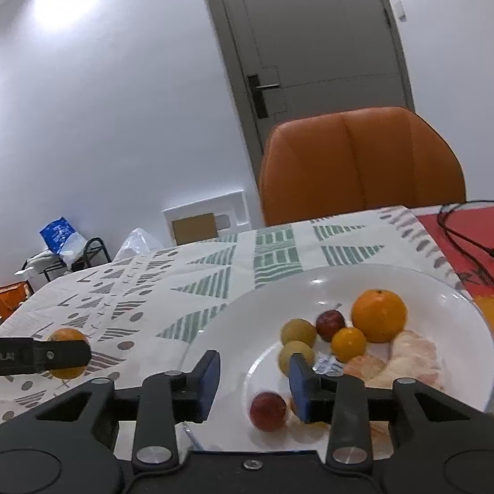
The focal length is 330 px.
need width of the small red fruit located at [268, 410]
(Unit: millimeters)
about 21 mm

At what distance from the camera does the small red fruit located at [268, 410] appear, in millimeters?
about 176 mm

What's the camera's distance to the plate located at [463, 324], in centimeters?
about 18.8 cm

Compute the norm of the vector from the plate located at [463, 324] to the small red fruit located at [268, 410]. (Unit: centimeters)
about 13.8 cm

